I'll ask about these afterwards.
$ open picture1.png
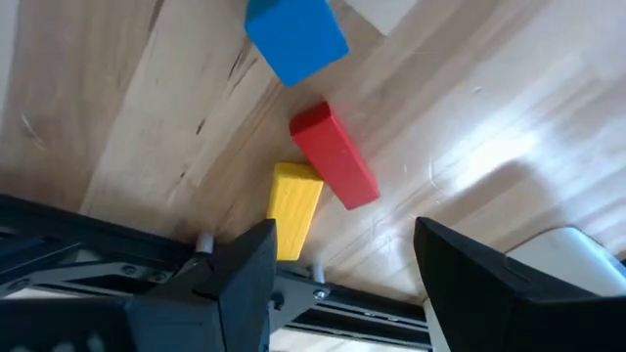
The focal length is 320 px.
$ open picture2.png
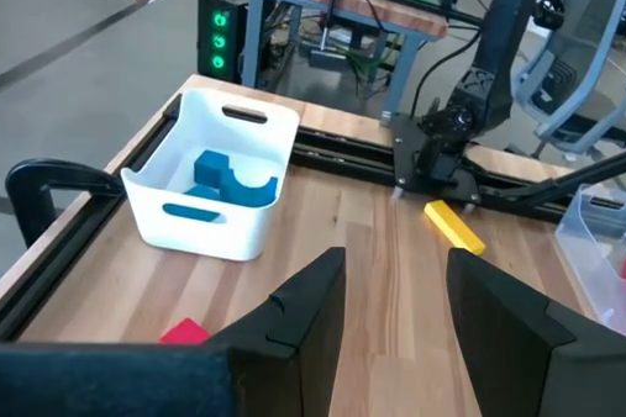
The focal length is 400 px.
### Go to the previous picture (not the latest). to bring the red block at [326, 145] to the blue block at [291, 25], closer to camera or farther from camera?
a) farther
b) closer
b

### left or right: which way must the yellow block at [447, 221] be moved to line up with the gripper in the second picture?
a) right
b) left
b

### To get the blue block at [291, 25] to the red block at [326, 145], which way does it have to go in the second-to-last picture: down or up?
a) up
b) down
b

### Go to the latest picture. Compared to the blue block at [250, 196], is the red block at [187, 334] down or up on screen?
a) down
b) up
a

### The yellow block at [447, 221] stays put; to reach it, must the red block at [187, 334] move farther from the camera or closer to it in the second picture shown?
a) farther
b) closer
a

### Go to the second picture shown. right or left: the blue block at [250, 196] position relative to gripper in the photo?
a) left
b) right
a

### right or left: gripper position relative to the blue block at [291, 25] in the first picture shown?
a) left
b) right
b

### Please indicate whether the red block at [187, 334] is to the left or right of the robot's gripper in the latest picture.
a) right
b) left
b

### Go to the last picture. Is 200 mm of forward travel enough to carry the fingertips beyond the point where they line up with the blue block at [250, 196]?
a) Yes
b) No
b

